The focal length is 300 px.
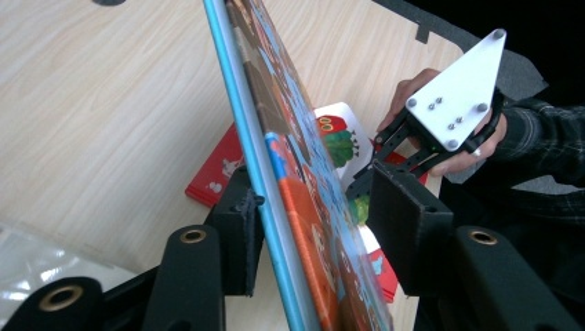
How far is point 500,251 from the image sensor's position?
0.204 feet

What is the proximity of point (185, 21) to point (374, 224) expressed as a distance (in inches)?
16.28

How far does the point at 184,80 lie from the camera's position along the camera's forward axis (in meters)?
0.374

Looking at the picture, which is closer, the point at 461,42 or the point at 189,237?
the point at 189,237

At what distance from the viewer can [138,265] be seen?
282mm

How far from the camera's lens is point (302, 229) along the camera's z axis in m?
0.077

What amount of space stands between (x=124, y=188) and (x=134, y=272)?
0.085 m

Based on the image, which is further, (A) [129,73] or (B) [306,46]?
(B) [306,46]

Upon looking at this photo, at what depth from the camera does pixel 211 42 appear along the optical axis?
0.407m

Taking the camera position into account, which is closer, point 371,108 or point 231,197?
point 231,197

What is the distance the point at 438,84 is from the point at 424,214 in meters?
0.199

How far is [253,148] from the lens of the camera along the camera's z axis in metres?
0.084

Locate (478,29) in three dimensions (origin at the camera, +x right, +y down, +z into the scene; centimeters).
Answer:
(80.6, -59.2, 129.0)

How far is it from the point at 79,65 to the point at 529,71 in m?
2.004

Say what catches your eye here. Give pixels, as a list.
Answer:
- clear plastic holder (43, 254)

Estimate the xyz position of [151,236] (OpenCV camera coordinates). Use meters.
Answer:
(-0.140, 0.070, 0.294)

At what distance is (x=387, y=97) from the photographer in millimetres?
437

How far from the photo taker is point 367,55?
46.2cm
